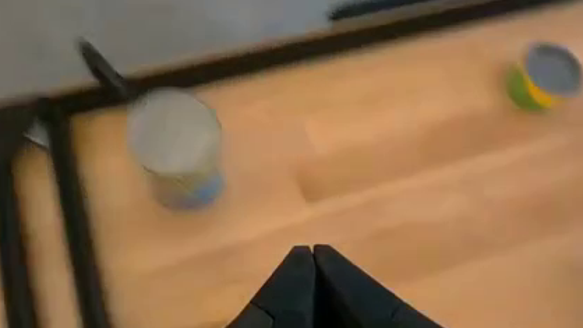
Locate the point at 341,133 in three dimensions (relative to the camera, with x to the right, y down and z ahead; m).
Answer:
(0.048, -0.030, 0.456)

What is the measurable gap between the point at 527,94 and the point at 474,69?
6.0cm

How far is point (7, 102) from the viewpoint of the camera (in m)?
0.40

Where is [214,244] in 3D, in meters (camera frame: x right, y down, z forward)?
(-0.069, 0.072, 0.397)

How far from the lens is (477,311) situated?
0.41 metres

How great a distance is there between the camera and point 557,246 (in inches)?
17.38

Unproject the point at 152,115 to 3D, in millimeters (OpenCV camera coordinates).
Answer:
(-103, -36, 330)

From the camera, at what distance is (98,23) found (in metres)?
1.48

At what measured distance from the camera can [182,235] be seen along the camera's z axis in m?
0.40

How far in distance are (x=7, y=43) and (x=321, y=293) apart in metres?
1.66

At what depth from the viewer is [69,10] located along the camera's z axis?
1.49m

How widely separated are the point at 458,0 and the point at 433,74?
9.9 cm

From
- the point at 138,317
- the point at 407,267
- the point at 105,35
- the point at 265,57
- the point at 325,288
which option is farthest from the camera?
the point at 105,35

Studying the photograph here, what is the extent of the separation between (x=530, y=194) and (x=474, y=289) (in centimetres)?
11.7

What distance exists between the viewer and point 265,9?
1591 millimetres

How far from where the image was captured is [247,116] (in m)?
0.45

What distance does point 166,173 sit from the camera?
320mm

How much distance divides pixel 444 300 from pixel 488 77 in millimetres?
249

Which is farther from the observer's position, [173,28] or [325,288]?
[173,28]

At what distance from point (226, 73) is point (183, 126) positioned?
143 millimetres

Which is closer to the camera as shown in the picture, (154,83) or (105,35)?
(154,83)

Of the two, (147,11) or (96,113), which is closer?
(96,113)

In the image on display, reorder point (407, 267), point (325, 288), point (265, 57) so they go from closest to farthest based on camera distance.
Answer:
point (325, 288) → point (407, 267) → point (265, 57)
